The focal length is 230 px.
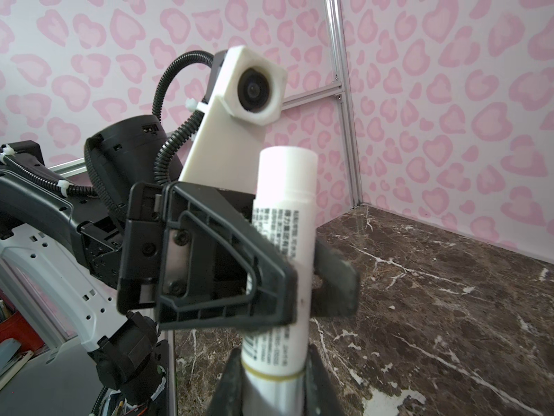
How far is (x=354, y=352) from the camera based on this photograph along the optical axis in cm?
39.5

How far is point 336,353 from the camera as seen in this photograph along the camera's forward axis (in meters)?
0.401

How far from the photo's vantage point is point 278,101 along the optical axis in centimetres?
13.6

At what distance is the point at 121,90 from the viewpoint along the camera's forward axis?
56.6 cm

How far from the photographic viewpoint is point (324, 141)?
834 millimetres

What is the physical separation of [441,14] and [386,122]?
251 millimetres

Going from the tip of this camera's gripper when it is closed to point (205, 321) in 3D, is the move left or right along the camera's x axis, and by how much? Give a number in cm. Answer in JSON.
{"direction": "left", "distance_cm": 2.4}

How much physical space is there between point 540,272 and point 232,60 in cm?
63.0

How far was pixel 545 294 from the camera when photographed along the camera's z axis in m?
0.404

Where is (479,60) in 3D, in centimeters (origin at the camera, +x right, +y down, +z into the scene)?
(40.7, -27.8, 48.2)

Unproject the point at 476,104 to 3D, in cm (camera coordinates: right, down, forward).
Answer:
(42.4, -20.5, 50.9)

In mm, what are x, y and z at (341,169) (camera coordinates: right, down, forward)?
(245, -136, 893)

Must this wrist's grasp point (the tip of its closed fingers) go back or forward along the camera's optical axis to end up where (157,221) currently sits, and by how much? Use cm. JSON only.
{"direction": "forward", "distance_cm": 2.8}

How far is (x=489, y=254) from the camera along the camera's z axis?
51.1 cm

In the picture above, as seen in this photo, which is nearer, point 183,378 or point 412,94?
point 183,378

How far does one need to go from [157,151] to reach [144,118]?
0.083 feet

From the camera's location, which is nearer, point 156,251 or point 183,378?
point 156,251

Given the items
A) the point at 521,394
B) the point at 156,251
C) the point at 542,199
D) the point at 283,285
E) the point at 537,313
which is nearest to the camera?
the point at 283,285

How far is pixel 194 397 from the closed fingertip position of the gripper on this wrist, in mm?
417

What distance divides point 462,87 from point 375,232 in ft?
1.228

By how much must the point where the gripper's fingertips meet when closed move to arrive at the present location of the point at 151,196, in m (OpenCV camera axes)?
(-0.064, -0.057, 0.031)

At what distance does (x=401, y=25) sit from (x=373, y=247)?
0.526 meters

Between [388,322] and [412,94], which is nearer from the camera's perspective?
[388,322]

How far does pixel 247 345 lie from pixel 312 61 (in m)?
0.841

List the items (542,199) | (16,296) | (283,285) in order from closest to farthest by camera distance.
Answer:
(283,285), (542,199), (16,296)

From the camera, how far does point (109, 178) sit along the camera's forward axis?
0.173 m

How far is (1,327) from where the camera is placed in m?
0.543
